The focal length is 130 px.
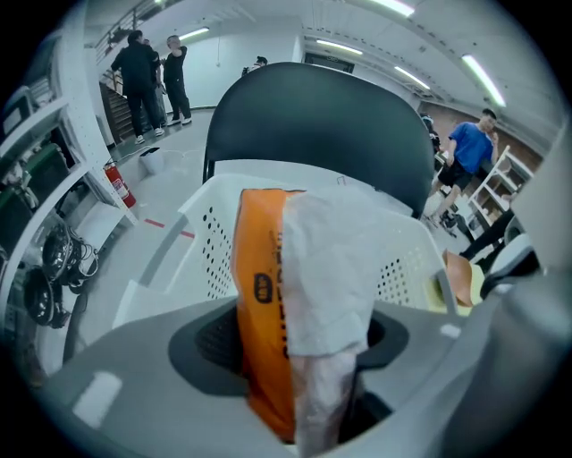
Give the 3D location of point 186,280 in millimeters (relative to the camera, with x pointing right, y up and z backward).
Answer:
(-122, -61, -128)

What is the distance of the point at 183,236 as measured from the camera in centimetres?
75.9

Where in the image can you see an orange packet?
(259,305)

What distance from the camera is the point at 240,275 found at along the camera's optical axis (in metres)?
0.079

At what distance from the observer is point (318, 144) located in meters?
0.196

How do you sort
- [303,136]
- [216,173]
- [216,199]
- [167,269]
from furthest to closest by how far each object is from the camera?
[167,269], [216,173], [303,136], [216,199]

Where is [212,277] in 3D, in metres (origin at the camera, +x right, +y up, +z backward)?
(-0.122, -0.076, -0.184)

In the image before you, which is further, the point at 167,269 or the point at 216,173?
the point at 167,269

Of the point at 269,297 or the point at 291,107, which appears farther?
the point at 291,107

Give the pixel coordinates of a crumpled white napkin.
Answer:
[332, 260]

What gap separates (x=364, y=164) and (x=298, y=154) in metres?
0.112

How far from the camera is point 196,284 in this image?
147mm

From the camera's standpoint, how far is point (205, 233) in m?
0.157

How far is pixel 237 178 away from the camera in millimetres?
168

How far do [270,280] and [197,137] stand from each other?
9.130 feet

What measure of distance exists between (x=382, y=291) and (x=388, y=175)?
224mm

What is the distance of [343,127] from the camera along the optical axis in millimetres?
178

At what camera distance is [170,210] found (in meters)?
0.862

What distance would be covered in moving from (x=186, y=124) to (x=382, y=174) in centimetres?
281.2
